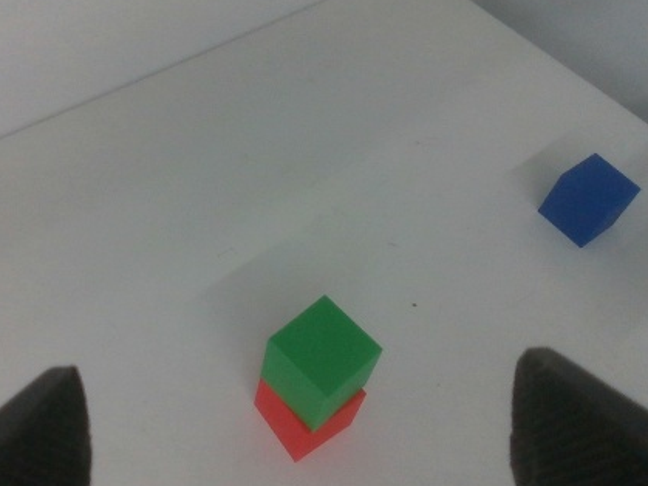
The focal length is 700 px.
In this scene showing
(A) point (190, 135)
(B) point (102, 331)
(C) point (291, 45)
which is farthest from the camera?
(C) point (291, 45)

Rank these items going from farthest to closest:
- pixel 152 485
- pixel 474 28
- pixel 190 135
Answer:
pixel 474 28
pixel 190 135
pixel 152 485

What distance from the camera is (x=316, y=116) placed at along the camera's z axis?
68.7cm

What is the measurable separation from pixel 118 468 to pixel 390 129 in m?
0.405

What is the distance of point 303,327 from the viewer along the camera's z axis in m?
0.412

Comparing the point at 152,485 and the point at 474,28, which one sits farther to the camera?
the point at 474,28

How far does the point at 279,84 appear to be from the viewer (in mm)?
709

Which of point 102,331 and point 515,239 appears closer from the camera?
point 102,331

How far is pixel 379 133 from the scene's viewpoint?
0.684 metres

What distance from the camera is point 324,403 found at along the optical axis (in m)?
0.394

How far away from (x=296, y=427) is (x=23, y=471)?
35.9 centimetres

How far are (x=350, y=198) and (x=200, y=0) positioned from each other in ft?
0.753

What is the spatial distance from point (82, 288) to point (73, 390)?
44.7cm

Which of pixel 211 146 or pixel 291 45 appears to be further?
pixel 291 45

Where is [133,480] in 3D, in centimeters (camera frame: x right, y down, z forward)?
(-12.3, 15.3, 44.8)

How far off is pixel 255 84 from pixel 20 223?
0.270m

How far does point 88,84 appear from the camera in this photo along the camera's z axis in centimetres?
61.2

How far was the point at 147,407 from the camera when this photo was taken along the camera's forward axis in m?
0.480

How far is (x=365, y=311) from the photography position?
0.555 metres

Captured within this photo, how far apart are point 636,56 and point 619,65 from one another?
2.6cm

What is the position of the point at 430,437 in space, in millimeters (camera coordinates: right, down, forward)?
(74, 136, 497)

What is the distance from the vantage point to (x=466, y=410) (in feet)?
1.685

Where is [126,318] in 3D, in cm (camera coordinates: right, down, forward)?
(-14.9, 5.7, 52.1)
